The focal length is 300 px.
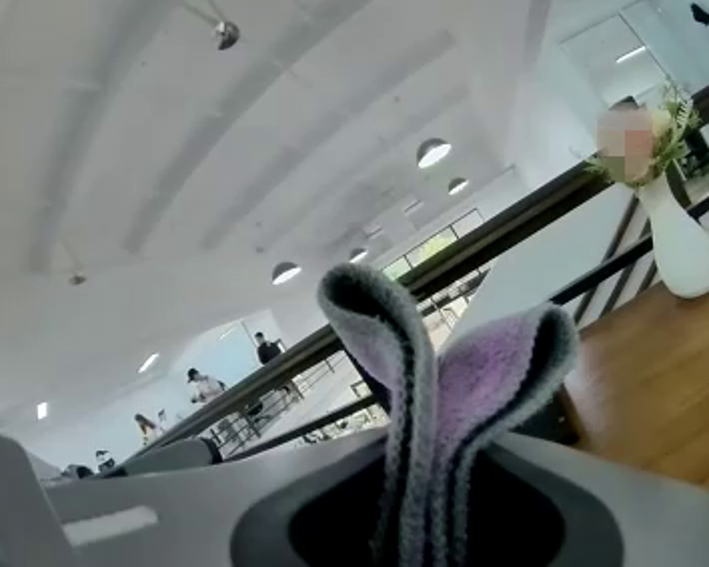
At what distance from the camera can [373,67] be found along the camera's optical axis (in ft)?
13.074

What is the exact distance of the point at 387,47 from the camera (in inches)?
145.52

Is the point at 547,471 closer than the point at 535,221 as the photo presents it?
Yes

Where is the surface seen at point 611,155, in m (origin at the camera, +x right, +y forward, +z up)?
(0.430, 0.379, 0.229)

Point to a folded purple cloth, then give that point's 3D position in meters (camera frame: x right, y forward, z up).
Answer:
(441, 435), at (0.023, 0.078, -0.043)

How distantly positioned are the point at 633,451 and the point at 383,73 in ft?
16.930

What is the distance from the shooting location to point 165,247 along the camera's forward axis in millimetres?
5721

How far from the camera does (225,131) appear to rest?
4133 millimetres

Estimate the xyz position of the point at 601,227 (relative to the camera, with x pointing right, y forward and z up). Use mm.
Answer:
(1745, 1696, 417)

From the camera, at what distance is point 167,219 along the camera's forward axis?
511.7cm

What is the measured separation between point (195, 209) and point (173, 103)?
2.196m

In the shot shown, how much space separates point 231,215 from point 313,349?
18.404 ft

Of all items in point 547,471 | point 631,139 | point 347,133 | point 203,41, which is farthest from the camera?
point 347,133

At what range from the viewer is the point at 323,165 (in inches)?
222.32

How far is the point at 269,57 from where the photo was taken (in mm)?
3343

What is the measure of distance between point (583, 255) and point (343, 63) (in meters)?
3.985

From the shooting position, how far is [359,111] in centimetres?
470.9

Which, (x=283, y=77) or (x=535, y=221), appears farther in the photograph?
(x=283, y=77)
